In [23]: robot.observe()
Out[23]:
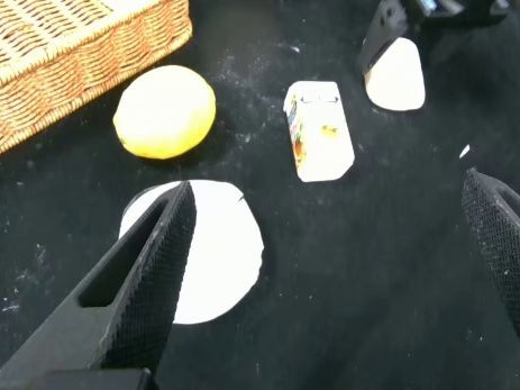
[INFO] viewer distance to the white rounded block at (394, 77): 38.2 centimetres
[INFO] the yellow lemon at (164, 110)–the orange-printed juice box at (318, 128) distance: 12.2 centimetres
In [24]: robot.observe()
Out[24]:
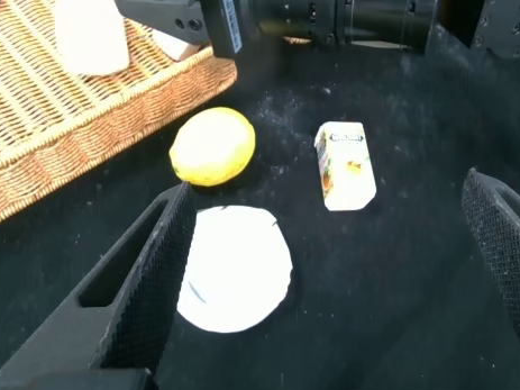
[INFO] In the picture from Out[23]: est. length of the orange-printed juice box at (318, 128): 8.9 centimetres
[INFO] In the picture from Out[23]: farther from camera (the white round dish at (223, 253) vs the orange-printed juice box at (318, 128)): the orange-printed juice box
